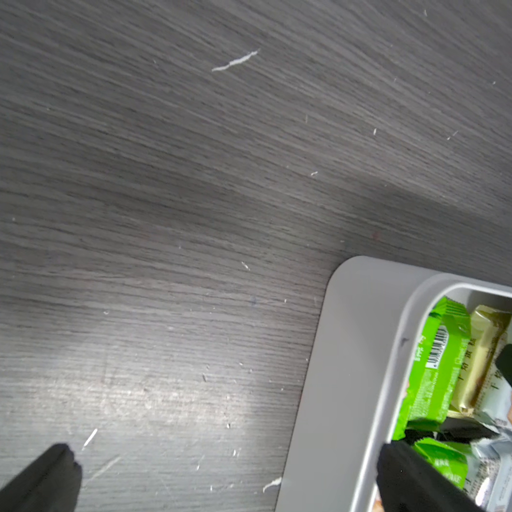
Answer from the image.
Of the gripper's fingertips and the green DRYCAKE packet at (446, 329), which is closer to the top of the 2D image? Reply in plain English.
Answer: The green DRYCAKE packet at (446, 329) is closer to the top edge than the gripper's fingertips.
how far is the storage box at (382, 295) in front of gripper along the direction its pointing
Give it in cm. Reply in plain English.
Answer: Along the tool axis, the storage box at (382, 295) sits beyond the tool tip by 6.4 cm.
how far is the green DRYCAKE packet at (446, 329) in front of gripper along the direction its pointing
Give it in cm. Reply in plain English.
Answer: Along the tool axis, the green DRYCAKE packet at (446, 329) sits beyond the tool tip by 9.7 cm.
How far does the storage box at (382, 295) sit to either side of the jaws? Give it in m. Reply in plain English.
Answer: The arm's lateral step to align the jaws with the storage box at (382, 295) is 0.073 m to the right.
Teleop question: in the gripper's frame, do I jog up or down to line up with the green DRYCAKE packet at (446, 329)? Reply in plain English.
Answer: In the tool frame, the vertical direction toward the green DRYCAKE packet at (446, 329) is down.
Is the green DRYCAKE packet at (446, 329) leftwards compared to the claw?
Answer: no
